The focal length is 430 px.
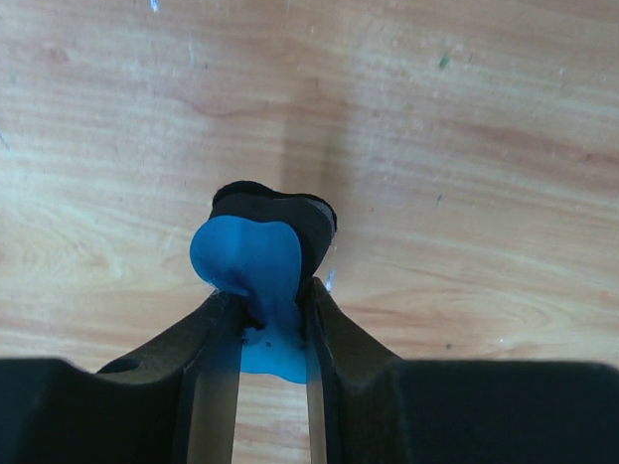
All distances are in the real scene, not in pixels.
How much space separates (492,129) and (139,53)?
13.5cm

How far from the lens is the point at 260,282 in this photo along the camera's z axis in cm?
11.6

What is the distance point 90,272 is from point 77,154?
5.8cm

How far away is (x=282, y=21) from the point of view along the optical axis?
0.484 feet

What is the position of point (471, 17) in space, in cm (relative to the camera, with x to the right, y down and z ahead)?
(5.6, -7.4, 14.7)

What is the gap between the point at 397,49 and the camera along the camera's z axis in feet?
0.499

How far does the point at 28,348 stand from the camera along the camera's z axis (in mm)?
220

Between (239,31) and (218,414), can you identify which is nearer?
(218,414)

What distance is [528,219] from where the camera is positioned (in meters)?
0.184

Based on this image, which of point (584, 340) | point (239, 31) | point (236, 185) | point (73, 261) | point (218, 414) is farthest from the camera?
point (584, 340)

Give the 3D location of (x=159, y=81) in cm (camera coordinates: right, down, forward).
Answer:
(-5.6, -5.6, 15.7)

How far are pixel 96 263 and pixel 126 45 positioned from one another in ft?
0.325

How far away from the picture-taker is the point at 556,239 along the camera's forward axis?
18.8 centimetres

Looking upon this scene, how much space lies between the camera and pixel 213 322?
0.324ft

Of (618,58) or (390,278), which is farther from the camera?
(390,278)

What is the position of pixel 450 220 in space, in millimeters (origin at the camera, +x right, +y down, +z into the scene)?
(60, -5, 184)

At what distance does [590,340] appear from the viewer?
0.705 ft

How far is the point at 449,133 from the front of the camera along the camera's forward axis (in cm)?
16.6

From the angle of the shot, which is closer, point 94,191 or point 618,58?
point 618,58

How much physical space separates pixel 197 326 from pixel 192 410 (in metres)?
0.033

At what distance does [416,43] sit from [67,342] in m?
0.217

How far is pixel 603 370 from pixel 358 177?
143 millimetres

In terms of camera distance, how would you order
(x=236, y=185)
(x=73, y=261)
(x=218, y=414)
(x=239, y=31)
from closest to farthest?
(x=218, y=414) < (x=236, y=185) < (x=239, y=31) < (x=73, y=261)
